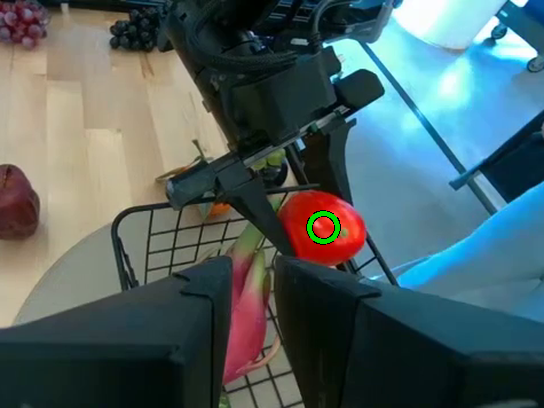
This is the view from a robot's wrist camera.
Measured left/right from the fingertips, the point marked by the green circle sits 62mm to the right.
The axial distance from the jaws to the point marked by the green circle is 147mm.
